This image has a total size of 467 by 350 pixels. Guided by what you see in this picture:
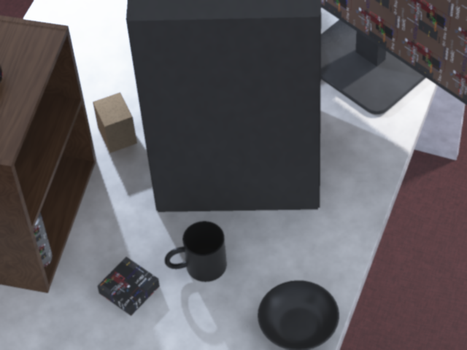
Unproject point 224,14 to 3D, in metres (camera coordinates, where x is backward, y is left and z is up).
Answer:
(-2.081, 0.014, 0.241)

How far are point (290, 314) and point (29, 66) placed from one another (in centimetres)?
60.3

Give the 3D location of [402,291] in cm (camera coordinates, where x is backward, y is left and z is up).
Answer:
(-308.5, -37.7, -26.0)

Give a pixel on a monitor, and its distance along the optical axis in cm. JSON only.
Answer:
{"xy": [394, 49], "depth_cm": 255.3}

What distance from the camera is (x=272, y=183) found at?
2.412 meters

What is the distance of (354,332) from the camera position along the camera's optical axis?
3.028m

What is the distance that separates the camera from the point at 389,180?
2.505m

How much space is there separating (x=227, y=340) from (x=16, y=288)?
15.14 inches

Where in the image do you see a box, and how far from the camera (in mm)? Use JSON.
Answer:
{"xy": [128, 286], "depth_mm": 2364}

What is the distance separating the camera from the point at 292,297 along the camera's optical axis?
2.353 m

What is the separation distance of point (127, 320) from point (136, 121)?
0.435 meters

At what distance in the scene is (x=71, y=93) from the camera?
7.868ft

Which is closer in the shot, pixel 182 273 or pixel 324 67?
pixel 182 273

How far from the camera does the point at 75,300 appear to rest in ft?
7.823

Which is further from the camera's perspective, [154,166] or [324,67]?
[324,67]

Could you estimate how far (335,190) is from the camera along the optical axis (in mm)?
2497

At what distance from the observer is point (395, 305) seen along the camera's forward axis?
306.3cm

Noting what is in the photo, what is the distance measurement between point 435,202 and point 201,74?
1188 millimetres

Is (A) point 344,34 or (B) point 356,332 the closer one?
(A) point 344,34
